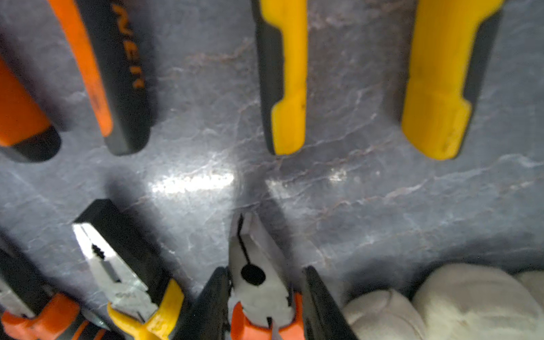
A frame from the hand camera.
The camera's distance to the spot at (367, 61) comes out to 2.6 inches.
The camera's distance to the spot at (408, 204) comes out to 3.6 inches.
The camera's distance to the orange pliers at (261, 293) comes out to 3.8 inches.
